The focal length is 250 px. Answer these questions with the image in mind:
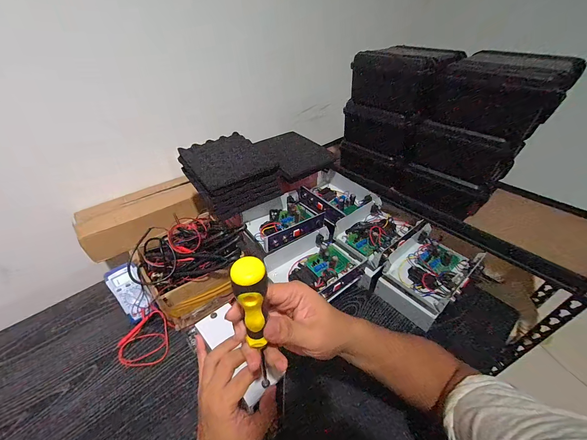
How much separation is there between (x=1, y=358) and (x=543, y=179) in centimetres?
138.8

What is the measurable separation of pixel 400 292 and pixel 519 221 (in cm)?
74.5

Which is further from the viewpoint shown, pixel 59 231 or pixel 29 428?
pixel 59 231

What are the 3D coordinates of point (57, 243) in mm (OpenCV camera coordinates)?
(-966, 95, 1044)

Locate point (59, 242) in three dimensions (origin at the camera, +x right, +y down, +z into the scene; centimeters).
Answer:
(-96.3, 9.1, 104.8)

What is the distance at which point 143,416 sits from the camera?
482 mm

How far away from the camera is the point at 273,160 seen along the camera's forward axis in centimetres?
71.9

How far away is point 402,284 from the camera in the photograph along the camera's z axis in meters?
0.578

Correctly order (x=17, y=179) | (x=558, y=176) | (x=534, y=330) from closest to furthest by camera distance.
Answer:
(x=558, y=176) < (x=534, y=330) < (x=17, y=179)

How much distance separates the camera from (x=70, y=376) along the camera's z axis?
0.529 meters

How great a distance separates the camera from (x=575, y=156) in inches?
19.04

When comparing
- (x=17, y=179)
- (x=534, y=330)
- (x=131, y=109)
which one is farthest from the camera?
(x=17, y=179)

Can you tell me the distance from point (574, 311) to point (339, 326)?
679mm

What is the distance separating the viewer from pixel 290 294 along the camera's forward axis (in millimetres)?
267

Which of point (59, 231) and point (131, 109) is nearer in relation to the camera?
point (131, 109)

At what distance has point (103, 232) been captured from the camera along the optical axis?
34.10 inches

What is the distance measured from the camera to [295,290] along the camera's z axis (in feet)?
0.884

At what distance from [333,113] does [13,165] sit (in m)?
1.198

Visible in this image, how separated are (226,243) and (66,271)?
94.1cm

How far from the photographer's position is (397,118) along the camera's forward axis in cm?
73.2

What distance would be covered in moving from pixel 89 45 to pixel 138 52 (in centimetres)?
12.1

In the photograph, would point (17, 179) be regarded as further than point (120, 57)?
Yes

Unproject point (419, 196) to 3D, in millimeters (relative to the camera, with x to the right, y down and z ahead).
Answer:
(376, -72, 760)
